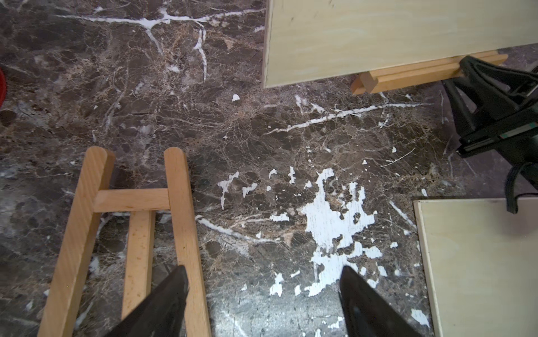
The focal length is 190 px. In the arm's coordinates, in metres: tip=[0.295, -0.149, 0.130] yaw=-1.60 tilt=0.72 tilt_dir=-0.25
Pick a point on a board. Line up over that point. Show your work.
Board: pixel (326, 38)
Where the gripper would land: (243, 241)
Gap right in the picture ≈ 0.059 m
Gap up in the picture ≈ 0.164 m
Picture right, in the arm's axes = (cos(yaw), sin(yaw)) = (cos(-1.60), sin(-1.60)) = (-0.029, -1.000)
Picture up, in the arm's axes = (-sin(yaw), cos(yaw)) = (1.000, -0.029)
Move = gap right · picture right + gap up · picture up = 0.059 · (-0.029, -1.000) + 0.164 · (1.000, -0.029) = (0.162, -0.064) m
Goal = tip + move = (0.295, -0.149) + (0.162, -0.064) = (0.457, -0.213) m
Distance to move = √(0.162² + (-0.064)²) = 0.174 m
Lined up before the move (within 0.02 m)? 0.174 ≥ 0.02, so no
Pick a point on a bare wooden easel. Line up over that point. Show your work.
Bare wooden easel: pixel (96, 200)
Where the gripper would land: (243, 241)
Gap right in the picture ≈ -0.134 m
Gap up in the picture ≈ 0.040 m
Picture right, in the arm's axes = (cos(yaw), sin(yaw)) = (cos(-1.60), sin(-1.60)) = (-0.029, -1.000)
Picture up, in the arm's axes = (-sin(yaw), cos(yaw)) = (1.000, -0.029)
Move = gap right · picture right + gap up · picture up = -0.134 · (-0.029, -1.000) + 0.040 · (1.000, -0.029) = (0.044, 0.133) m
Goal = tip + move = (0.295, -0.149) + (0.044, 0.133) = (0.339, -0.016) m
Distance to move = √(0.044² + 0.133²) = 0.140 m
Lined up before the move (within 0.02 m)? 0.140 ≥ 0.02, so no
